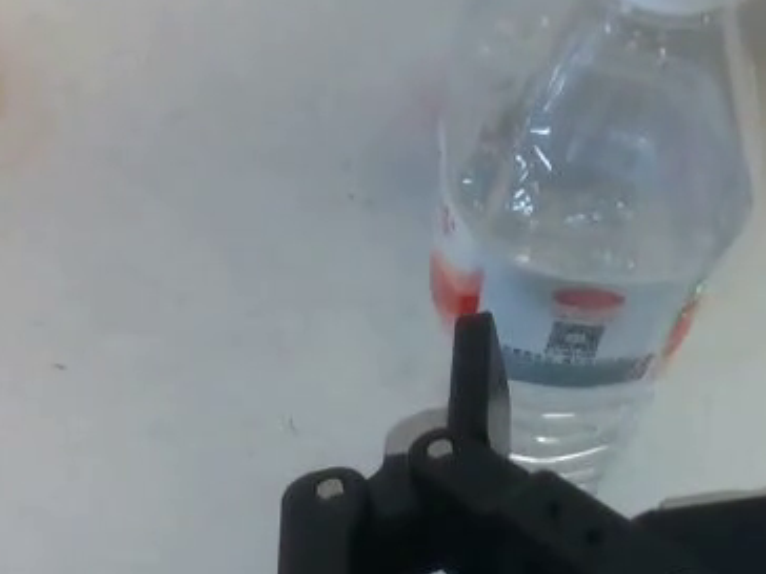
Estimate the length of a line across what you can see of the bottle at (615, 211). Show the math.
Physical size ≈ 6.1 cm
Opposite edges: (440, 201), (744, 220)
Size in pixels = sqrt((744 - 440)^2 + (220 - 201)^2) = 305 px
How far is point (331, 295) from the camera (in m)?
0.37
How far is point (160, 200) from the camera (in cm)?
31.6
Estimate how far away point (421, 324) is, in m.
0.39
